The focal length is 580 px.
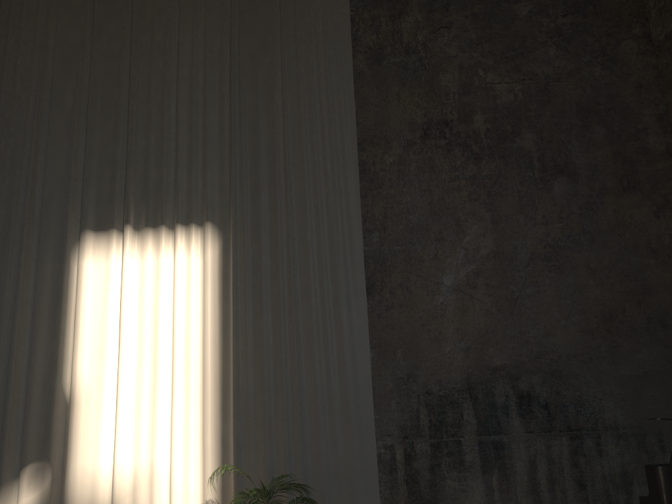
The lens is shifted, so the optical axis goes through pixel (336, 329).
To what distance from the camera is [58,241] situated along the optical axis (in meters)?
7.38

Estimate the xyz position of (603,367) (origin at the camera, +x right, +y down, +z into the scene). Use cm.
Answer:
(309, 43, 666)

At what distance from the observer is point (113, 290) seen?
7160 mm

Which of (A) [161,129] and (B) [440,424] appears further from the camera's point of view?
(A) [161,129]

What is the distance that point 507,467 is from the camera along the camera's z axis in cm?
648

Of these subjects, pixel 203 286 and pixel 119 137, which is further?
pixel 119 137

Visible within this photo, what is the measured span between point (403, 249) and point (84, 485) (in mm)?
4688

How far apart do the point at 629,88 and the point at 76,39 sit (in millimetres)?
7511

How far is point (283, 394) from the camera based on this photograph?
6.65m

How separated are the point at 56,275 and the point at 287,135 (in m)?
3.43

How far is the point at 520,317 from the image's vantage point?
6866 mm

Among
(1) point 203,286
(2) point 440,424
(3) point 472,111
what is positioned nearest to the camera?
(2) point 440,424

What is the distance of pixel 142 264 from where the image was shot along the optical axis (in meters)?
7.21

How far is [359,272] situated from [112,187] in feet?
11.2

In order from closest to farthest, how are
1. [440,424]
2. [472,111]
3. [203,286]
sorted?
[440,424]
[203,286]
[472,111]

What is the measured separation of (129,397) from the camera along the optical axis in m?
6.85

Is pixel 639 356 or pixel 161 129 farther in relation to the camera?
pixel 161 129

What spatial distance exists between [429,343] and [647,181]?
134 inches

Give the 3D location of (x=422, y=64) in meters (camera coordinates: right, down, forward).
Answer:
(1.17, -3.57, 7.75)

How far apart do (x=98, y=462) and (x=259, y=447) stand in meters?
1.88

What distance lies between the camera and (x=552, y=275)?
6.95 m

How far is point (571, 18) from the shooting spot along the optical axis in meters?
7.74

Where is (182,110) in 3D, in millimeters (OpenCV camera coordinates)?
(-2040, -2908, 7645)
